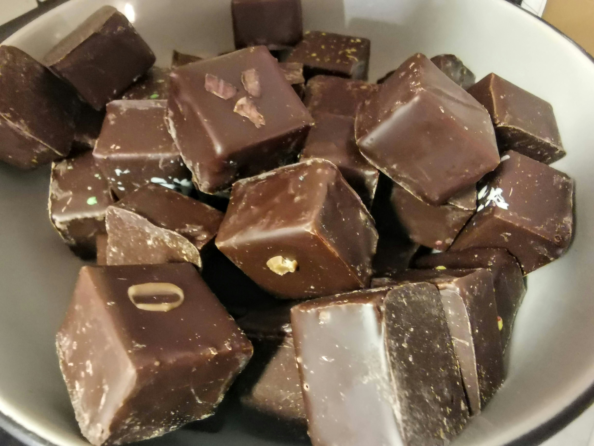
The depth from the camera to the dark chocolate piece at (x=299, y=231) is 11.4 centimetres.
